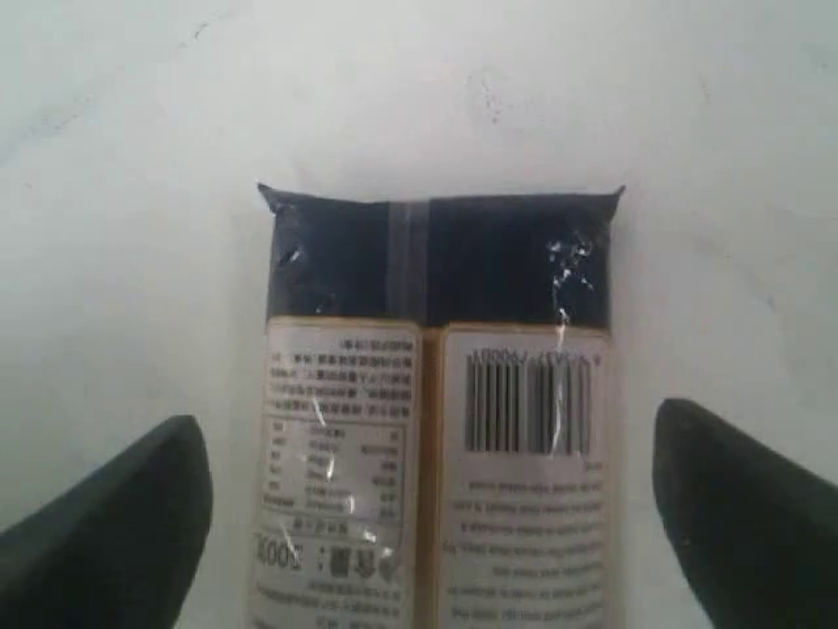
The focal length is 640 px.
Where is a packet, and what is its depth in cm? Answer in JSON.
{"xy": [435, 488], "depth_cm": 14.4}
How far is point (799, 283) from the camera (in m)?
0.170
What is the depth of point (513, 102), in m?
0.181
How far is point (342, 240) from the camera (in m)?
0.152
